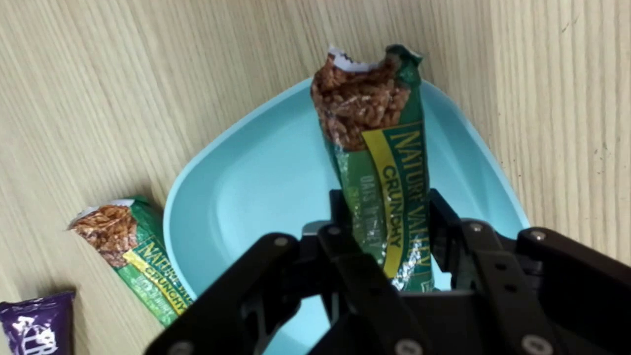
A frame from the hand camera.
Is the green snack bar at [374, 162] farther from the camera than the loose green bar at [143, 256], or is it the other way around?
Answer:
loose green bar
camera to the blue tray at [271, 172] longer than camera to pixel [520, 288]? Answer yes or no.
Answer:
Yes
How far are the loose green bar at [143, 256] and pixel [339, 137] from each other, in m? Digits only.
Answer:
0.159
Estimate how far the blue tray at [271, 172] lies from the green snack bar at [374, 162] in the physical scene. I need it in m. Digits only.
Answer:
0.097
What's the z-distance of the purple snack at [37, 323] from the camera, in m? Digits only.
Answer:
0.250
